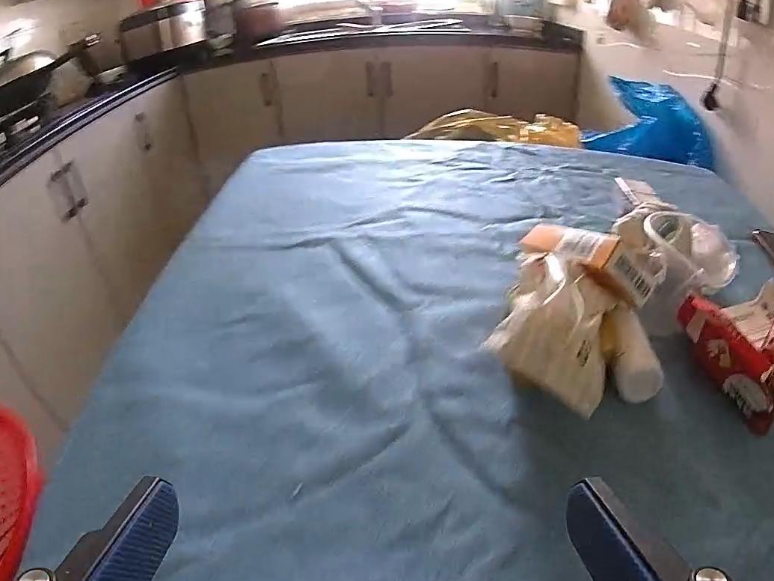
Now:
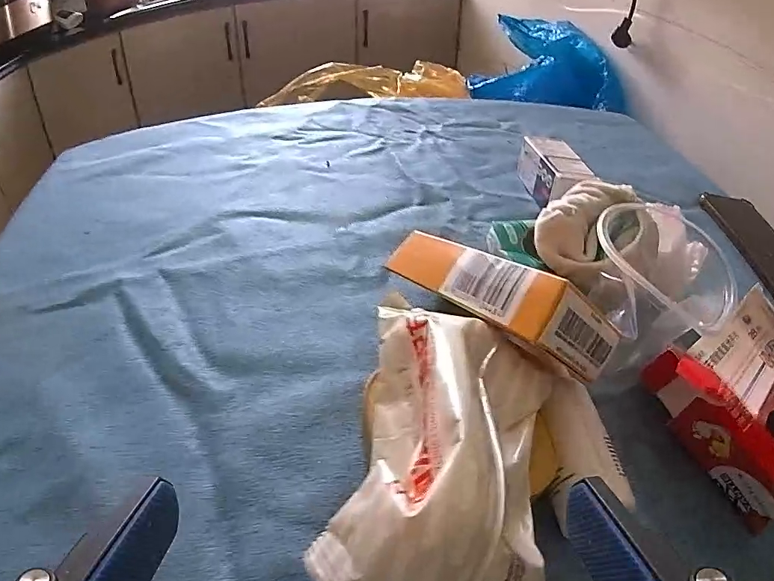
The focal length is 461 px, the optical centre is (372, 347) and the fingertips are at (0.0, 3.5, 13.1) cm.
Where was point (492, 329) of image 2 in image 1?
[581, 266]
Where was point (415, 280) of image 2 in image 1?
[538, 247]
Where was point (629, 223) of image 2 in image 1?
[673, 225]
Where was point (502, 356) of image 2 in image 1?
[586, 279]
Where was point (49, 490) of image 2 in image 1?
[282, 343]
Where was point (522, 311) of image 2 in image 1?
[596, 255]
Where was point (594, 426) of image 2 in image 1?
[640, 329]
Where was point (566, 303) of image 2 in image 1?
[620, 251]
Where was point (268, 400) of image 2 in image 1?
[443, 308]
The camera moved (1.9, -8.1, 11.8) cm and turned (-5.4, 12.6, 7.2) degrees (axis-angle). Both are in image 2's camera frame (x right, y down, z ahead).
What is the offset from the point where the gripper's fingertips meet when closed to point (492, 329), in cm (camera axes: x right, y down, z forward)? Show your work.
In image 1: (581, 266)
Lens distortion: too large to triangulate
Depth by eye ≈ 15.5 cm
Right of the camera = (x − centre x) × depth ÷ focal length = (492 − 372) × 15.5 ÷ 461 = 4.0 cm
Down from the camera = (y − centre y) × depth ÷ focal length = (329 − 347) × 15.5 ÷ 461 = -0.6 cm
From the fingertips = (right, down, depth) − fingertips = (4.0, -0.6, 15.5) − (0.0, 3.5, 13.1) = (4.0, -4.1, 2.4) cm
Would closing now pinch that exact spot? no
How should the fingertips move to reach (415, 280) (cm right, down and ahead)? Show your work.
In image 1: (538, 247)
Lens distortion: too large to triangulate
Depth by eye ≈ 19.9 cm
Right of the camera = (x − centre x) × depth ÷ focal length = (415 − 372) × 19.9 ÷ 461 = 1.9 cm
Down from the camera = (y − centre y) × depth ÷ focal length = (280 − 347) × 19.9 ÷ 461 = -2.9 cm
From the fingertips = (right, down, depth) − fingertips = (1.9, -2.9, 19.9) − (0.0, 3.5, 13.1) = (1.9, -6.4, 6.8) cm
Would closing now pinch that exact spot? no
